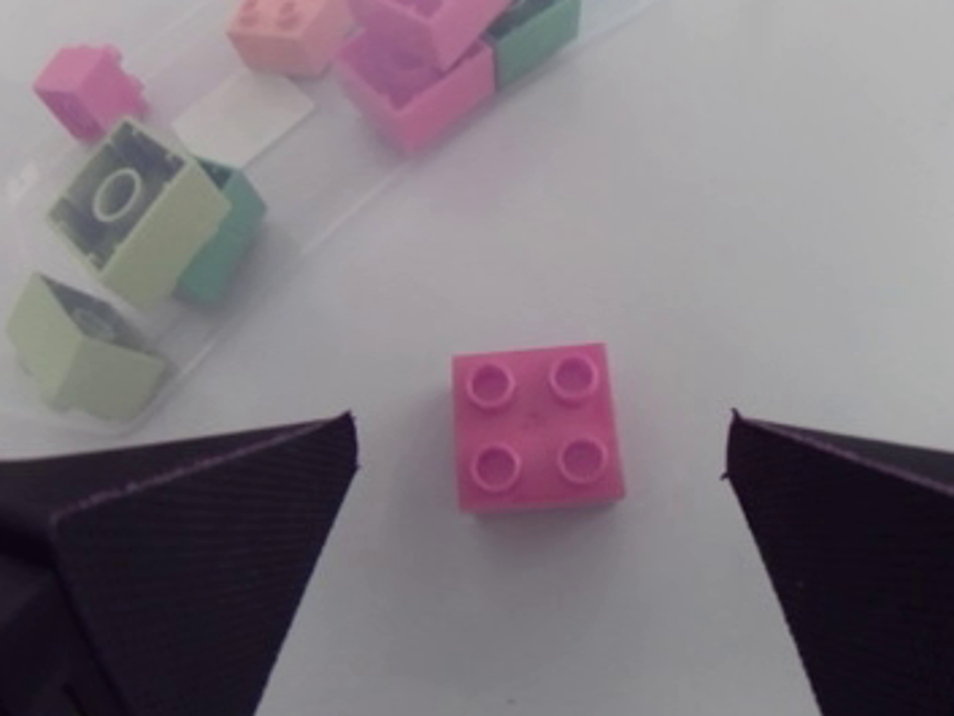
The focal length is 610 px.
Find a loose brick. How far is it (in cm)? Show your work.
Location: (531, 428)
Edge pixels: (453, 434), (615, 423)
Apparent size = √((615 - 453)² + (434 - 423)²) = 162 px
Actual size ≈ 3.1 cm
Distance = focal length × actual size / apparent size = 610 × 3.1 / 162 = 11.7 cm
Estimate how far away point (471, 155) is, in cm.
16.6
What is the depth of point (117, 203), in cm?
10.5
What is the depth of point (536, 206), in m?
0.158
